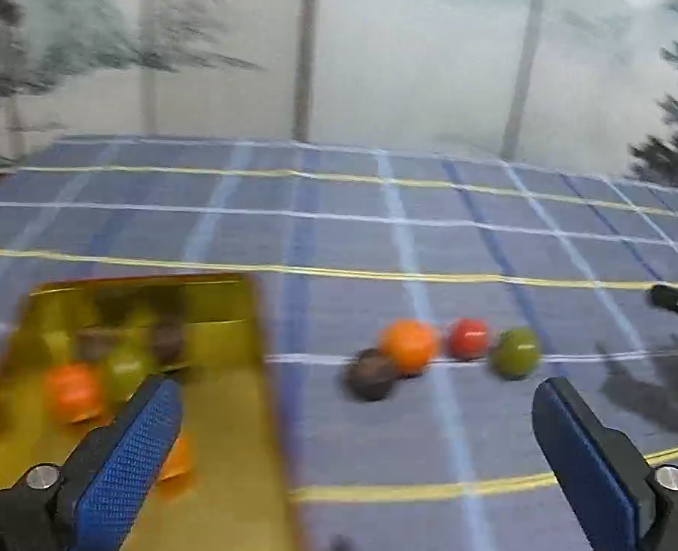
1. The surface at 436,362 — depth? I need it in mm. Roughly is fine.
about 343 mm
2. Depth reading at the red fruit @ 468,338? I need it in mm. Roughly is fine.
about 338 mm
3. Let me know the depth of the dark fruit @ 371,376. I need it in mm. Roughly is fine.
about 304 mm
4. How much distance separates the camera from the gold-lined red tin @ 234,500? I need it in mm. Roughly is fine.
about 239 mm
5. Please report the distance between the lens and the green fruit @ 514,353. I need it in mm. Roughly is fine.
about 321 mm
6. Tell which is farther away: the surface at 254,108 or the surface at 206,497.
the surface at 254,108
